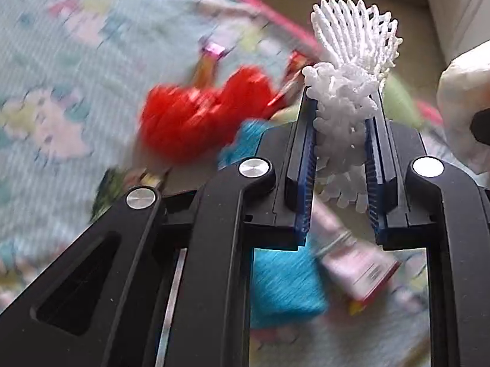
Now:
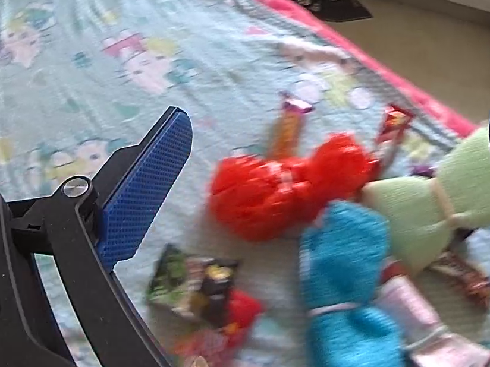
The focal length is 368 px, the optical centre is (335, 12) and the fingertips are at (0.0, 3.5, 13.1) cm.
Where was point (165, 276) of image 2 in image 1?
[106, 196]
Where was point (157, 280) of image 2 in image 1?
[99, 201]
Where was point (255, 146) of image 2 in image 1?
[178, 84]
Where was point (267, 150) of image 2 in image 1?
[188, 86]
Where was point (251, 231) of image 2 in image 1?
[176, 150]
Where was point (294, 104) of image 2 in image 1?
[211, 50]
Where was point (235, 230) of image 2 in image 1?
[162, 150]
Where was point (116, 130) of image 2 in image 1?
[59, 78]
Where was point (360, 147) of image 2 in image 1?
[267, 79]
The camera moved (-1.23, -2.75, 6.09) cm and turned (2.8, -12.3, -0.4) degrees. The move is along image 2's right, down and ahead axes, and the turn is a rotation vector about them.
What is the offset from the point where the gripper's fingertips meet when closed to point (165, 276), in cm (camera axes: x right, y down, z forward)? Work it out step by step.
In image 1: (106, 196)
Lens distortion: too large to triangulate
Depth by eye ≈ 18.0 cm
Right of the camera ≈ -11.4 cm
Down from the camera ≈ 17.8 cm
From the fingertips = (right, down, depth) - fingertips = (-11.4, 17.8, 18.0) - (0.0, 3.5, 13.1) = (-11.4, 14.3, 4.9) cm
Would closing now pinch that exact spot? no
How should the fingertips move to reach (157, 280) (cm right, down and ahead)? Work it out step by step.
In image 1: (99, 201)
Lens distortion: too large to triangulate
Depth by eye ≈ 17.8 cm
Right of the camera ≈ -12.1 cm
Down from the camera ≈ 18.3 cm
From the fingertips = (right, down, depth) - fingertips = (-12.1, 18.3, 17.8) - (0.0, 3.5, 13.1) = (-12.1, 14.8, 4.7) cm
Would closing now pinch that exact spot? no
